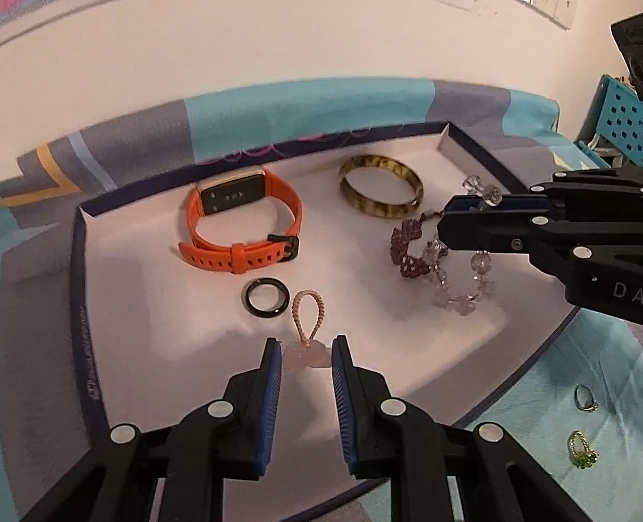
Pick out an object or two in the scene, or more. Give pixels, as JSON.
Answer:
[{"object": "silver ring", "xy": [585, 398]}, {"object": "pink beaded ring", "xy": [308, 313]}, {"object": "green-stone ring", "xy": [583, 452]}]

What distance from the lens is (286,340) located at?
14.8 centimetres

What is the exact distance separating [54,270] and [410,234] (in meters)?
0.226

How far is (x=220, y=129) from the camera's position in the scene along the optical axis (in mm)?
227

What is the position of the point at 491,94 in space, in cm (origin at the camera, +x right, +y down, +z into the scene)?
(22.9, -22.0, 34.5)

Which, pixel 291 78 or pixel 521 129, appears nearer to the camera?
pixel 291 78

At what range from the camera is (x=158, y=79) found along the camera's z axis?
7.54 inches

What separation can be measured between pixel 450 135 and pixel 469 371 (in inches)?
8.10

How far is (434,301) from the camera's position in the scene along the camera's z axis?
17.1 centimetres

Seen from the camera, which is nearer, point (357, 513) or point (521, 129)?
point (357, 513)

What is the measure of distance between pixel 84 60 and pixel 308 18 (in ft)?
0.577

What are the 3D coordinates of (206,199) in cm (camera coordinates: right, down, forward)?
(-6.7, -3.6, 17.8)

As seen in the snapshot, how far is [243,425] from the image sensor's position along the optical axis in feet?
0.242

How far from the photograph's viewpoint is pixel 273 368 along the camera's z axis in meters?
0.098

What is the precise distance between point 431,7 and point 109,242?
1.163 feet

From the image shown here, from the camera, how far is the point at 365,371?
96 millimetres

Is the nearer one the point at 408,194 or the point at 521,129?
the point at 408,194

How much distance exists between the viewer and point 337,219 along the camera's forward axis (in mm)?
199
